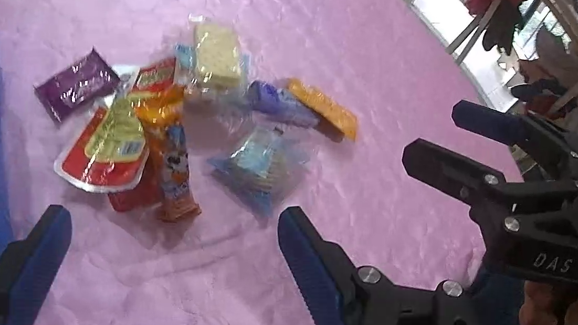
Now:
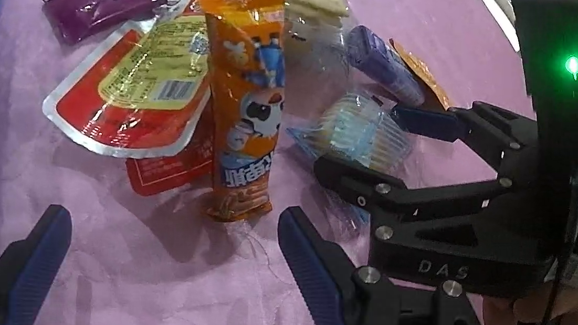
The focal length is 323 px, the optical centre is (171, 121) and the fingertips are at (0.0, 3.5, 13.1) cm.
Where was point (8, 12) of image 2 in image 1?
[10, 97]
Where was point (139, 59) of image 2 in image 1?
[107, 128]
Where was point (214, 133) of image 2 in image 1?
[155, 171]
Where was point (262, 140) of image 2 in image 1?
[179, 174]
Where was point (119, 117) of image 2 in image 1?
[100, 168]
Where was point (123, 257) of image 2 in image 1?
[114, 251]
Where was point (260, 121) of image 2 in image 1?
[176, 165]
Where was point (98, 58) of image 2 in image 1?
[81, 131]
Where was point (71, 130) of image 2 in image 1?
[73, 180]
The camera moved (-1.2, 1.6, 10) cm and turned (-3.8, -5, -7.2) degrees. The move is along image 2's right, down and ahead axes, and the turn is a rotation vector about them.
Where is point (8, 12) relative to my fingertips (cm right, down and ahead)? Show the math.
Same point in image 1: (10, 97)
Lens distortion: too large to triangulate
Depth ≈ 19.7 cm
Right of the camera ≈ -11.5 cm
Down from the camera ≈ -7.7 cm
Offset = (right, down, depth) − fingertips = (-11.5, -7.7, 19.7) − (0.0, 3.5, 13.1) = (-11.5, -11.2, 6.6) cm
Would closing now pinch that exact spot? no
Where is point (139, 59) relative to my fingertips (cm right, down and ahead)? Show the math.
Same point in image 1: (107, 128)
Lens distortion: small
With the camera's turn undone = (107, 128) rotated by (3.8, 5, 7.2) degrees = (137, 100)
Shift in y = 100 − 59 = 41 px
Pixels from centre = 100 − 121 = -21 px
Depth = (focal length × move down − pixels from centre × move ahead) ÷ shift = (323 × 1.6 − (-21) × 10) ÷ 41 = (516.8 − (-210)) ÷ 41 = 726.8 ÷ 41 = 17.7 cm
Right of the camera = (x − centre x) × depth ÷ focal length = (139 − 171) × 17.7 ÷ 323 = -1.8 cm
Down from the camera = (y − centre y) × depth ÷ focal length = (59 − 121) × 17.7 ÷ 323 = -3.4 cm
Offset = (right, down, depth) − fingertips = (-1.8, -3.4, 17.7) − (0.0, 3.5, 13.1) = (-1.8, -6.9, 4.6) cm
Would closing now pinch that exact spot? no
